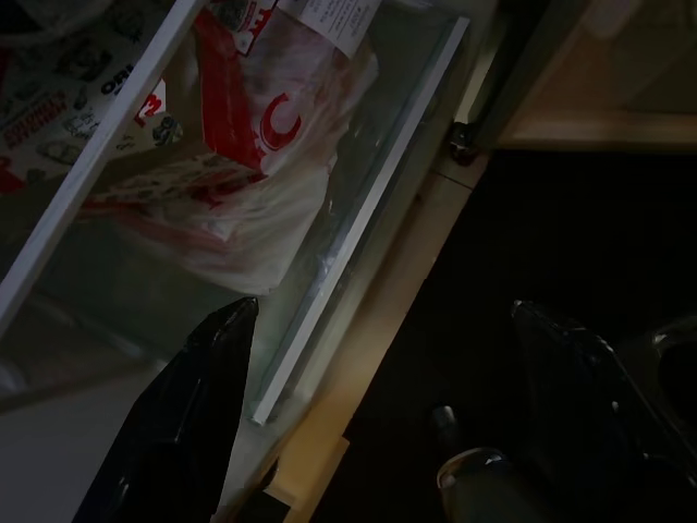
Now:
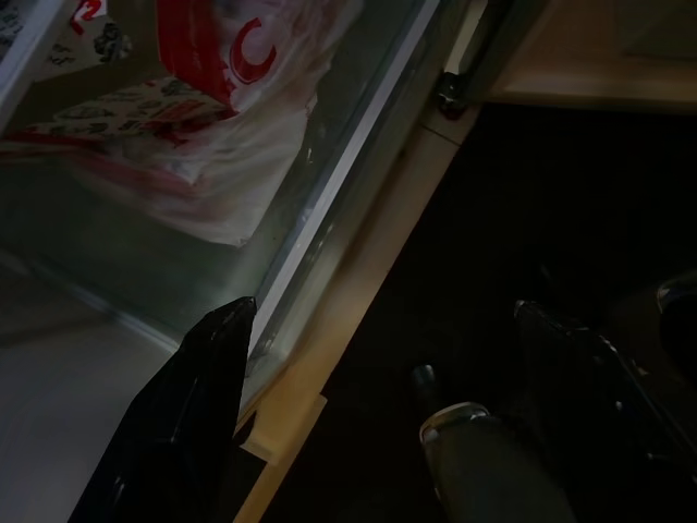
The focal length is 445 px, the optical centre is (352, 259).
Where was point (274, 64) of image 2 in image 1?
[299, 131]
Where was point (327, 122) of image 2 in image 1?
[346, 177]
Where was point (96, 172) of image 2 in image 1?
[139, 232]
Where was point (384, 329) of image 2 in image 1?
[405, 370]
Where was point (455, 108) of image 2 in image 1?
[467, 155]
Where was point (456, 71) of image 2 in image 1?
[466, 121]
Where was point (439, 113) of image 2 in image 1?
[451, 160]
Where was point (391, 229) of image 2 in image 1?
[408, 271]
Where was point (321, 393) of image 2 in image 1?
[343, 436]
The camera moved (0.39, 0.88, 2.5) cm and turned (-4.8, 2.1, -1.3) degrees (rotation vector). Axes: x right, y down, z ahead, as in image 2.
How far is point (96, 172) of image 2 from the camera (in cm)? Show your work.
Same point in image 1: (139, 232)
Lens distortion: small
Without the rotation = (139, 232) rotated by (4.8, -2.1, 1.3) degrees = (118, 188)
Shift in x = 118 - 96 = 22 px
Pixels from centre = 118 - 352 = -234 px
Depth = (focal length × move right - pixels from centre × move ahead) / shift = (445 × 0.39 - (-234) × 2.5) / 22 = (173.55 - (-585)) / 22 = 758.55 / 22 = 34.5 cm
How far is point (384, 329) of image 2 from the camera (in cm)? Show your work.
Same point in image 1: (405, 370)
Lens distortion: small
Without the rotation = (405, 370) rotated by (4.8, -2.1, 1.3) degrees = (386, 332)
Shift in y = 332 - 329 = 3 px, too small to triangulate
Estimated depth ≈ 69.4 cm
